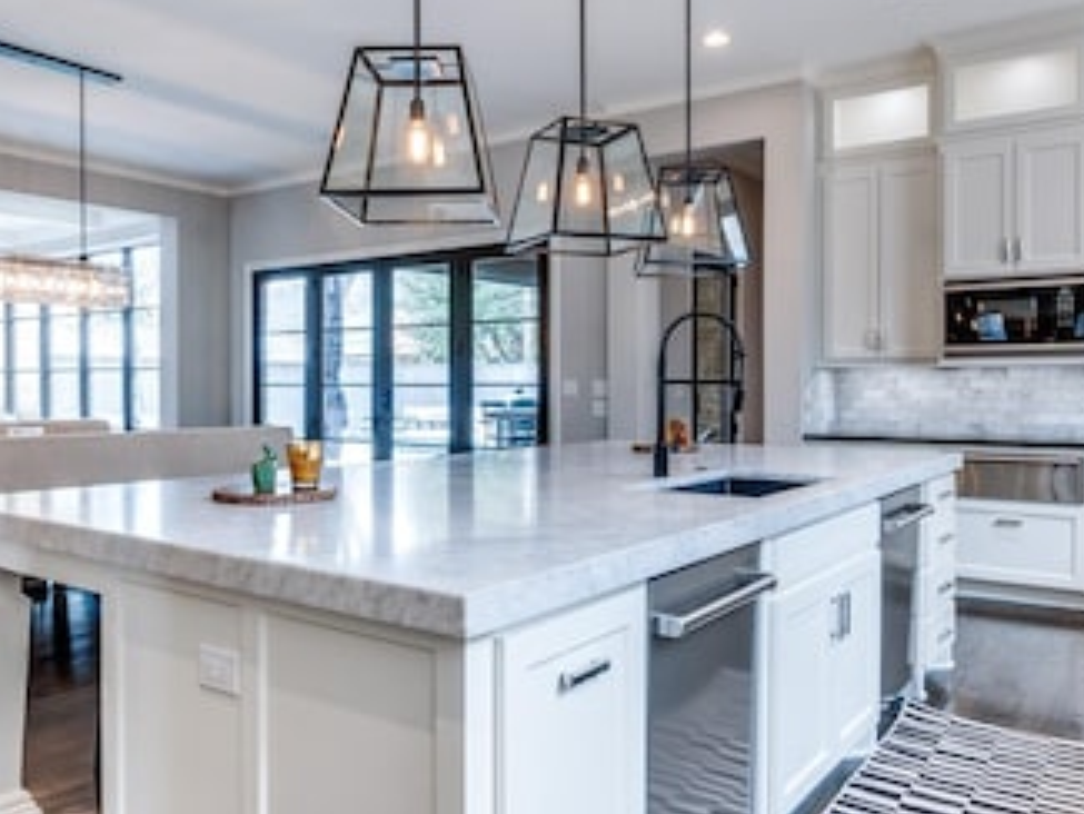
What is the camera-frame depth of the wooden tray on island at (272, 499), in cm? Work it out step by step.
Edge pixels: (210, 496), (335, 496)
True span parallel to the image plane ~ 27.8 cm
Span in the image = 335 - 210 = 125 px
Focal length ~ 960 px
Distance = focal length * true span / span in the image = 960 * 27.8 / 125 = 213.5 cm
